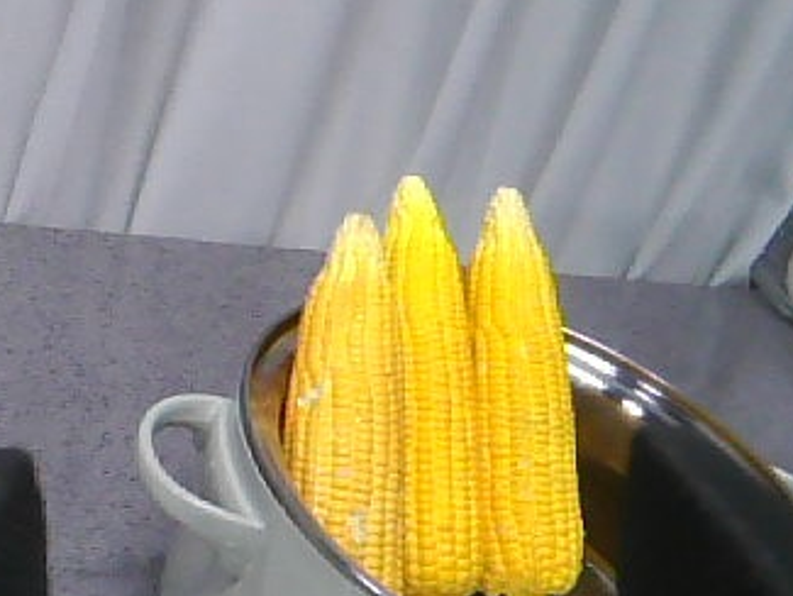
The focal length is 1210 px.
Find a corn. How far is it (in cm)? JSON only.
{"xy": [513, 291], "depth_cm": 53.4}
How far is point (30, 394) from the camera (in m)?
0.641
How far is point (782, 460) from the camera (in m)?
0.826
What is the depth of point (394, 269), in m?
0.523
